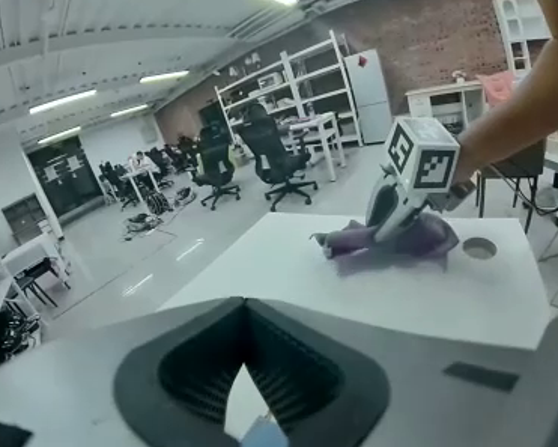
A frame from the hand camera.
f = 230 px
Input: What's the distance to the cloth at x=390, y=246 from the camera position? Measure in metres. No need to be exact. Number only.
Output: 0.38
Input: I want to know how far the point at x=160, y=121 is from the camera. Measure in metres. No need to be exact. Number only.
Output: 4.69
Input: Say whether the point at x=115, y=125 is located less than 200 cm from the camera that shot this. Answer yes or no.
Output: No.
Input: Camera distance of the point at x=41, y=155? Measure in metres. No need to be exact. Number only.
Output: 3.52
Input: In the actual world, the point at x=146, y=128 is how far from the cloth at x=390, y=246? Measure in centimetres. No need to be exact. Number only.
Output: 587
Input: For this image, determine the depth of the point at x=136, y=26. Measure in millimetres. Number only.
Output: 2072
